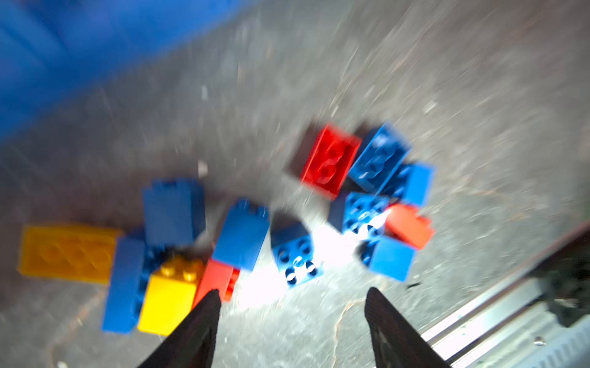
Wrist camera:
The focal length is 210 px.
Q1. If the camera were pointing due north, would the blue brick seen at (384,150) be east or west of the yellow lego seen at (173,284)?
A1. east

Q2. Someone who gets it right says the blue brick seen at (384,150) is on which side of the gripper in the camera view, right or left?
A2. right

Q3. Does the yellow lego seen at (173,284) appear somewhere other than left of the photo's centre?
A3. no

